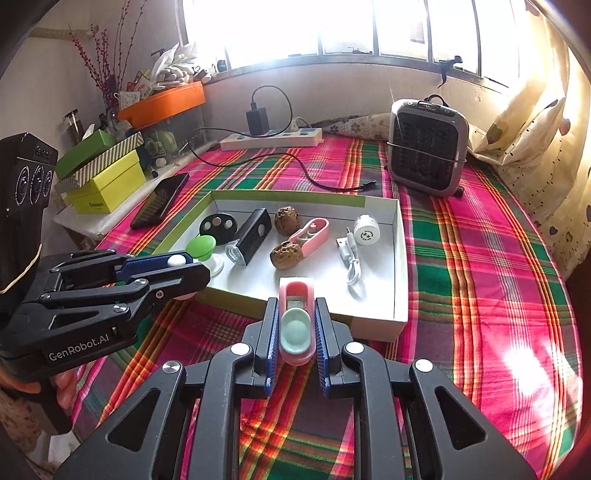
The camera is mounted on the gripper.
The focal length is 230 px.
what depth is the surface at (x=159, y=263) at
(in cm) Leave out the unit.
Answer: 13.8
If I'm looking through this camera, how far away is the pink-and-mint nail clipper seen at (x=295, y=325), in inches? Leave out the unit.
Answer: 4.0
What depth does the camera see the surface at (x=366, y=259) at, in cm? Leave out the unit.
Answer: 21.5
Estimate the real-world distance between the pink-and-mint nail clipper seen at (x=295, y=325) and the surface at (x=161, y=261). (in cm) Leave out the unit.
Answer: 10.2
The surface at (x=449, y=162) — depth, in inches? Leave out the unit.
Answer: 9.1
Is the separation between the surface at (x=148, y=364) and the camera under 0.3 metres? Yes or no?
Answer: yes
